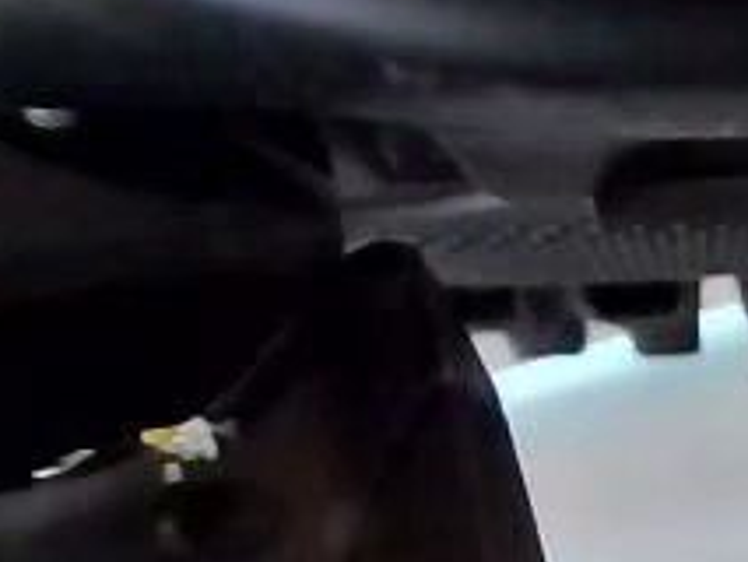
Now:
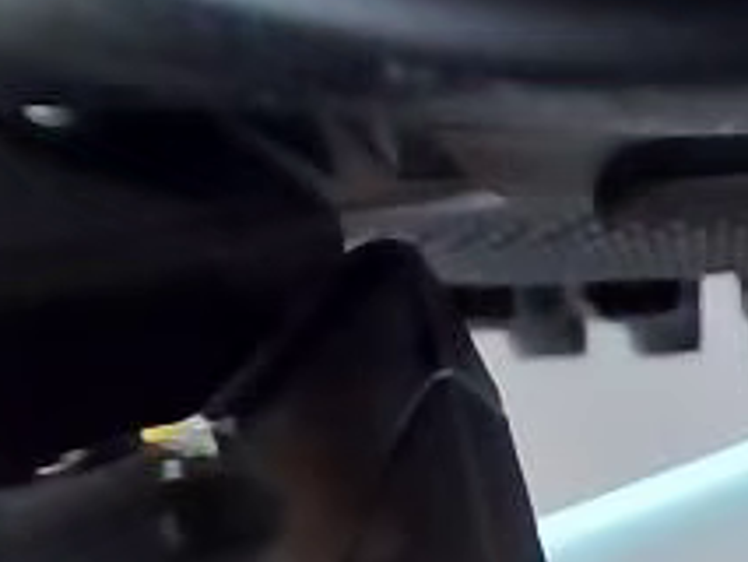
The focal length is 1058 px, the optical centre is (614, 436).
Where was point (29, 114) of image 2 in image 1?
on the gripper
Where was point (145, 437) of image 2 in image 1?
on the gripper
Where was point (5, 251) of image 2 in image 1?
on the gripper
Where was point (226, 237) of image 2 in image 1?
on the gripper
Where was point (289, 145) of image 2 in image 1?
on the gripper
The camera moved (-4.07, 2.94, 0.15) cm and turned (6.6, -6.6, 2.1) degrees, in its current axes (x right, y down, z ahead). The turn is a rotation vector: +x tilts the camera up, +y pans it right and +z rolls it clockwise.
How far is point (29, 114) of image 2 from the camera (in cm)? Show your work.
Match in image 1: it moves with the camera, so can't triangulate
Estimated depth ≈ 6.0 cm
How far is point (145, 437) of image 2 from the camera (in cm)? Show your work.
Match in image 1: it moves with the camera, so can't triangulate
Estimated depth ≈ 5.6 cm
